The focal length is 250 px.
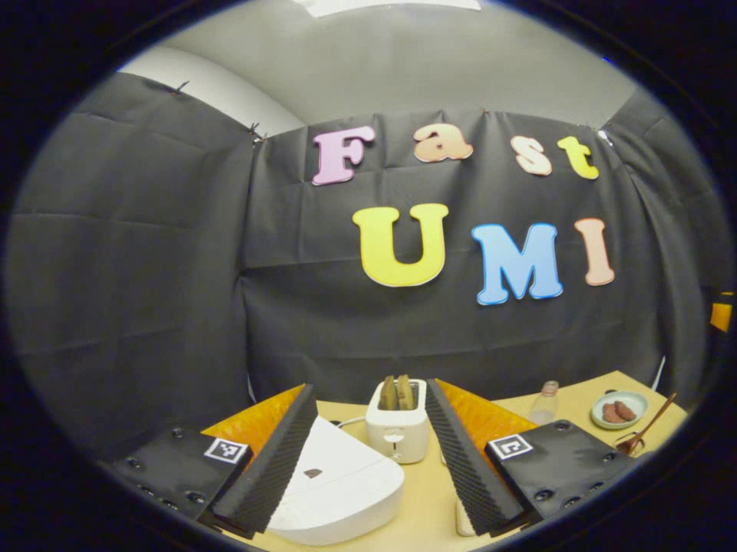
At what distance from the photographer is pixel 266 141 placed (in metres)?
0.820

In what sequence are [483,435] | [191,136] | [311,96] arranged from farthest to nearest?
[311,96]
[191,136]
[483,435]

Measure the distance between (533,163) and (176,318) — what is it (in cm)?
127.3

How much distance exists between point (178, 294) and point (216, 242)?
0.248m

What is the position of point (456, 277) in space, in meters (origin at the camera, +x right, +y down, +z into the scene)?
(0.251, 0.003, 0.669)

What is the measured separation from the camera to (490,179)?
0.667 meters

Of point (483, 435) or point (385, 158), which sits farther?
point (385, 158)

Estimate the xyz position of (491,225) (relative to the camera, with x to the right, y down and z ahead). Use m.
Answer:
(0.362, -0.171, 0.643)

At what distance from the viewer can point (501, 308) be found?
636 mm

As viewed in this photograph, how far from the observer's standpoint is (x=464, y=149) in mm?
693

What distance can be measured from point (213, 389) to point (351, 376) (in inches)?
18.15

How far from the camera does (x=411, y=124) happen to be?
72.5cm

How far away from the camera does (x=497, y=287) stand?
63.5 centimetres

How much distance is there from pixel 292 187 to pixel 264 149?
11.02 inches

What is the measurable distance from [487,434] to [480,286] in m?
0.645

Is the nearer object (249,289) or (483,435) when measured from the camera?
(483,435)

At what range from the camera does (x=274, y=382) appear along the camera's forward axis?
747 mm

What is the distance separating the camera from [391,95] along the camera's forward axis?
1.803 metres

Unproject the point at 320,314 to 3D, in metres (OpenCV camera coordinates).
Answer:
(-0.148, 0.135, 0.734)

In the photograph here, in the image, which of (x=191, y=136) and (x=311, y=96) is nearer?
(x=191, y=136)

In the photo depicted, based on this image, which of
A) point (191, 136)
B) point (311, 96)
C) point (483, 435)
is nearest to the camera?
point (483, 435)

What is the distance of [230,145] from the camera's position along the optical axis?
0.758 m

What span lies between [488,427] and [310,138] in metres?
1.032
